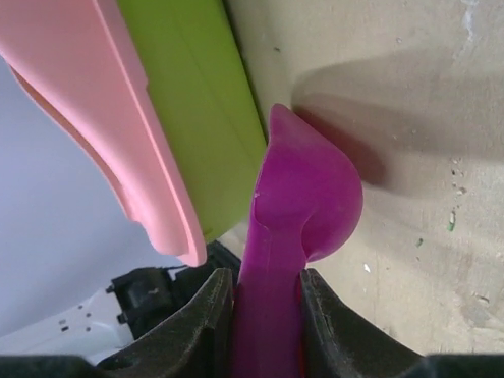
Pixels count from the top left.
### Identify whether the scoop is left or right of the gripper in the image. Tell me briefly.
Right, no doubt.

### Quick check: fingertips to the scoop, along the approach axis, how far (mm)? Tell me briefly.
About 33 millimetres, forward only.

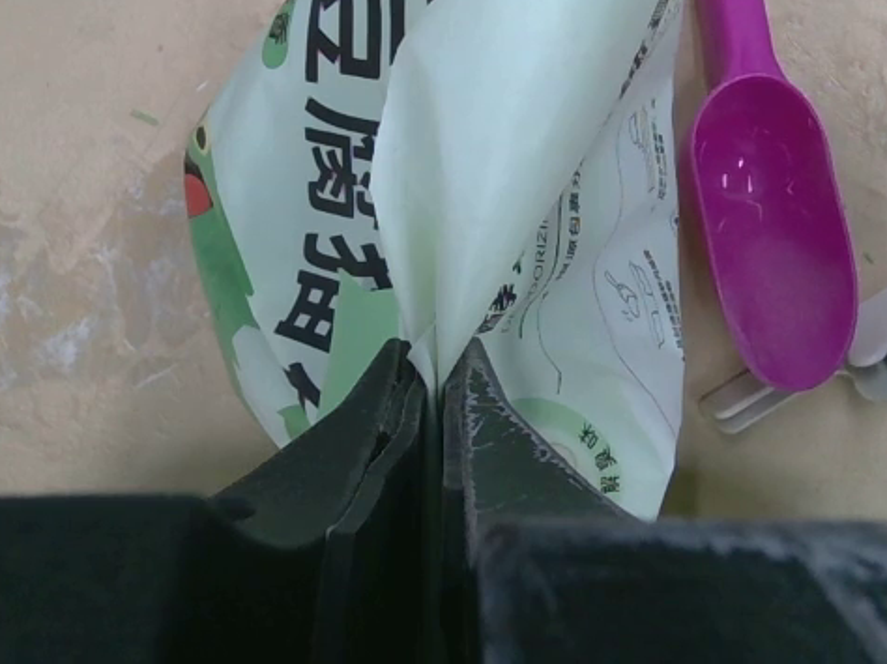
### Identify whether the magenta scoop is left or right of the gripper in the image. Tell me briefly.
Right, no doubt.

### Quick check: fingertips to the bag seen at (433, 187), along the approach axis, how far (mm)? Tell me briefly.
About 15 millimetres, forward only.

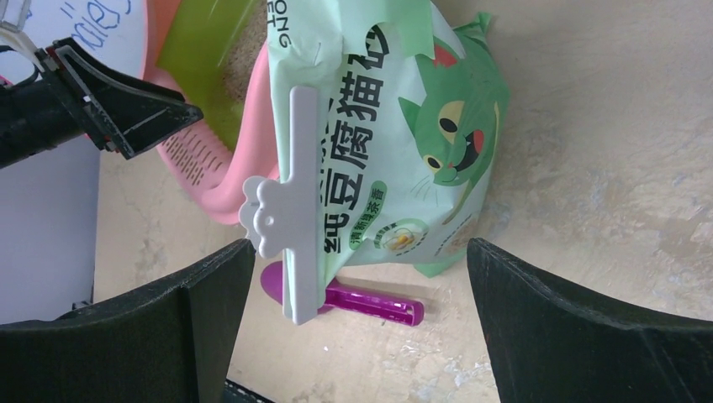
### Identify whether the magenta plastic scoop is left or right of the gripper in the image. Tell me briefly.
Right, no doubt.

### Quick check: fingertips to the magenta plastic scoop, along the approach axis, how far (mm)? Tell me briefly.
About 72 millimetres, forward only.

